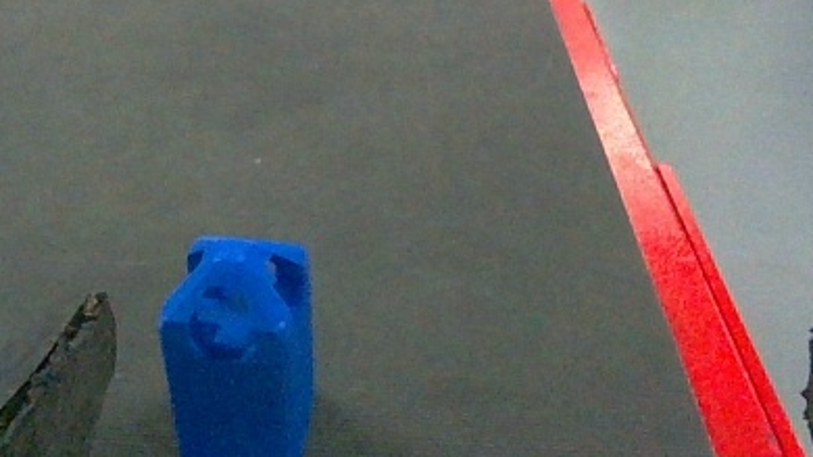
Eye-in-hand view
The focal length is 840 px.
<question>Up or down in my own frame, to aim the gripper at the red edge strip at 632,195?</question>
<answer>Move the gripper down.</answer>
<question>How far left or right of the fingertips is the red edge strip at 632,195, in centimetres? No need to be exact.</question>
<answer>Approximately 14 cm to the right.</answer>
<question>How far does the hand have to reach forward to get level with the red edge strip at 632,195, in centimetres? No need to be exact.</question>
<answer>That'd be 33 cm.</answer>
